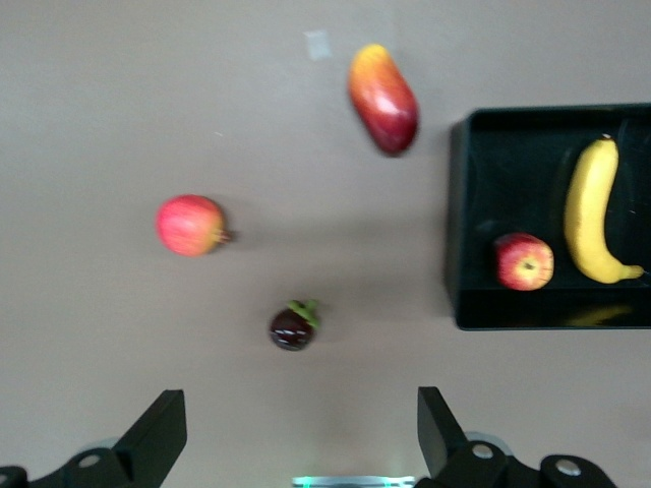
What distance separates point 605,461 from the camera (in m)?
0.60

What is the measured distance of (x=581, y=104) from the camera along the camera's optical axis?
0.47 meters

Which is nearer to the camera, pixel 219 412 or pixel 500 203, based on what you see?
pixel 500 203

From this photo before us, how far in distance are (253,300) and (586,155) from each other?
0.46 m

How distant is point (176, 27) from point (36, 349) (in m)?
0.52

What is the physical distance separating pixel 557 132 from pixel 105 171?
0.58 meters

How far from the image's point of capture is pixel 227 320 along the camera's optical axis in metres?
0.57

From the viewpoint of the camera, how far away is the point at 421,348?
1.854 ft

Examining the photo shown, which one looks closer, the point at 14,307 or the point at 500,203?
the point at 500,203

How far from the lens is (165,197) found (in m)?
0.52

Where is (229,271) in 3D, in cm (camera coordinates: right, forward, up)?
(-13.8, 54.7, -3.3)

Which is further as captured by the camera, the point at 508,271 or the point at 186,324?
the point at 186,324

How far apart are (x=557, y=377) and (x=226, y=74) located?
61.2 centimetres

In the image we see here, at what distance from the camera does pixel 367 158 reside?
1.620ft

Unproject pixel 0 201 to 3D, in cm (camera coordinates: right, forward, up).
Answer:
(-45.0, 53.6, 6.4)

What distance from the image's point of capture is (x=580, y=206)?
0.47 metres

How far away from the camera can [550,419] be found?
0.59m

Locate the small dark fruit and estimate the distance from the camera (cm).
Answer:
(293, 327), 51.2 cm
